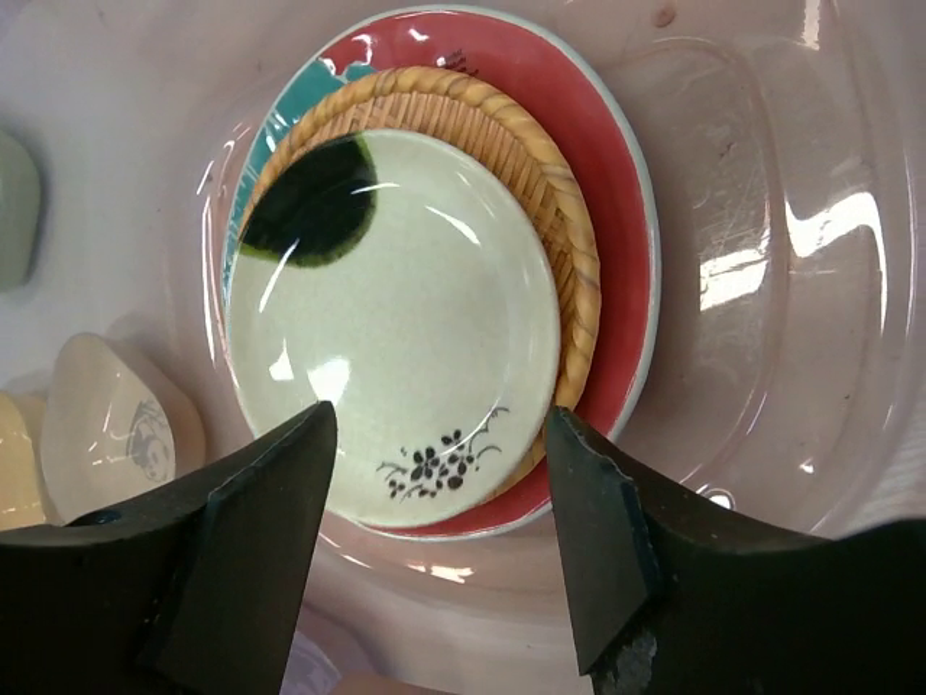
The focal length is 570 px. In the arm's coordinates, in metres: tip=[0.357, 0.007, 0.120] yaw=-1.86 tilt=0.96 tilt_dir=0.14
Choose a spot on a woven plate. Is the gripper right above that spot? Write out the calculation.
Woven plate: at (452, 107)
Where the gripper would land: (523, 399)
Gap right in the image ≈ -0.030 m
Gap up in the image ≈ 0.104 m
Image right, in the arm's axes = (cos(yaw), sin(yaw)) = (cos(-1.86), sin(-1.86)) = (-0.285, -0.958)
Image up, in the arm's axes = (-sin(yaw), cos(yaw)) = (0.958, -0.285)
Move = gap right * image right + gap up * image up = -0.030 * (-0.285, -0.958) + 0.104 * (0.958, -0.285) = (0.108, -0.001) m
Target = tip + move = (0.357, 0.007) + (0.108, -0.001) = (0.465, 0.006) m
Length of the move = sqrt(0.108^2 + (-0.001)^2) = 0.108 m
Lined up (within 0.02 m)? 0.108 >= 0.02, so no
